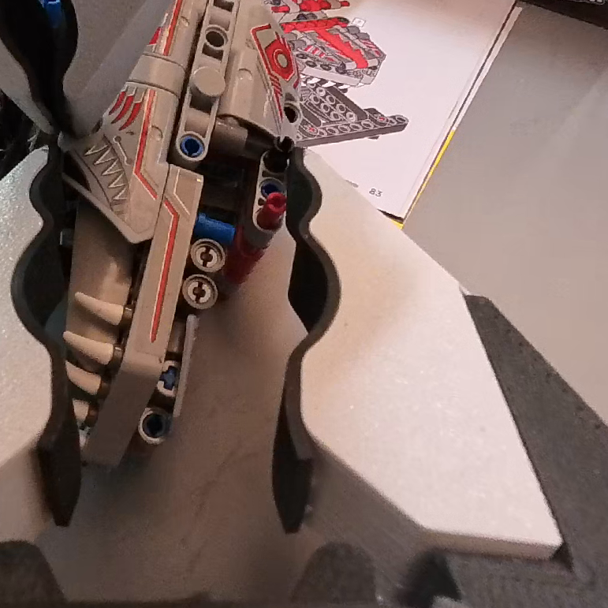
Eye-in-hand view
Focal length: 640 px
What distance separates the spot at pixel <378, 147> from the spot at pixel <598, 90> (inches)? A rough figure will do. Spell it out. three inches
What distance separates the spot at pixel <519, 173> from the spot at pixel <75, 171> (inches)? A rough figure will do. Spell it out. six inches
What distance separates the spot at pixel <494, 210> from the spot at pixel <135, 374> (inches)? A rough figure will do. Spell it out. six inches
Estimate the camera's range to the spot at pixel <75, 171>. Measure in inches. A rough figure will do. Spell it out. five inches
What's the distance to the spot at pixel <598, 90> from the camera position (inches)? A rough figure will do. Spell it out. ten inches
